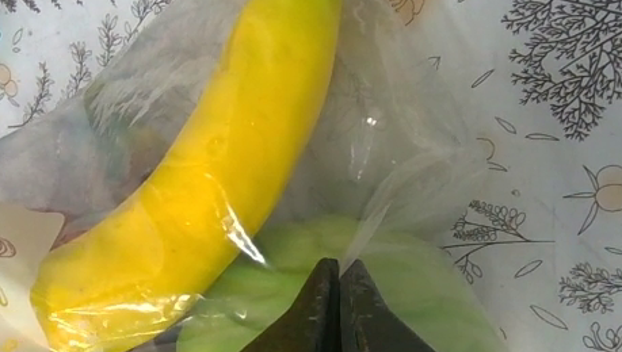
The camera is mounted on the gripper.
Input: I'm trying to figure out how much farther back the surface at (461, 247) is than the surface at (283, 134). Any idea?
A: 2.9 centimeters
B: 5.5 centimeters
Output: B
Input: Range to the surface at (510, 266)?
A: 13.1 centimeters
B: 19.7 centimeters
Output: B
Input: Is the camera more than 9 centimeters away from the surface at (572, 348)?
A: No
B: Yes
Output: B
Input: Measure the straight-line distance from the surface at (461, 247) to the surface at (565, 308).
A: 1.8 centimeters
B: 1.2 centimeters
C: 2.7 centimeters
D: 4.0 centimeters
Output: D
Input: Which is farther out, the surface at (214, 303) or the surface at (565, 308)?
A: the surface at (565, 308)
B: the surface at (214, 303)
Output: A
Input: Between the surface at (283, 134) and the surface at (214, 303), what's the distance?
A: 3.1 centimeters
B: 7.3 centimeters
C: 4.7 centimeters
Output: C
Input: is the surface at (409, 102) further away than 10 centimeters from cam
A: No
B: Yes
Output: B
